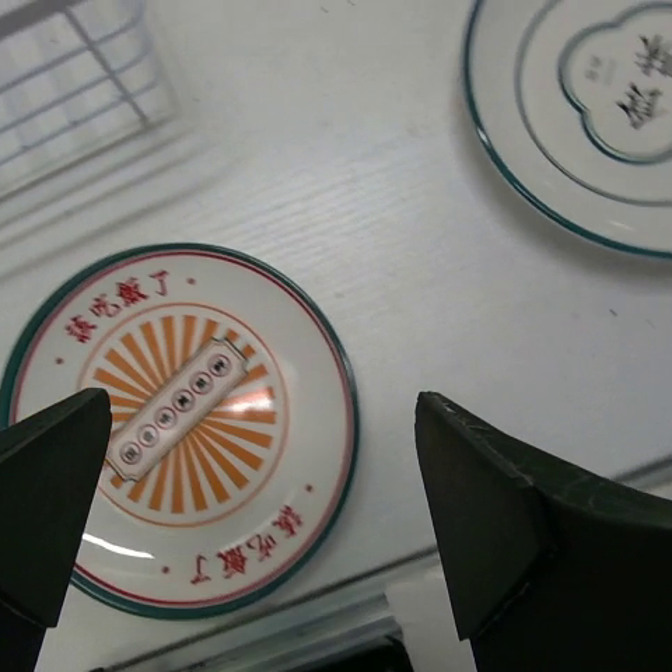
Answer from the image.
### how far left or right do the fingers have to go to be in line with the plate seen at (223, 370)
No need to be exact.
24 mm to the left

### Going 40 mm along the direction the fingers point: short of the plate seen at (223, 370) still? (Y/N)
Y

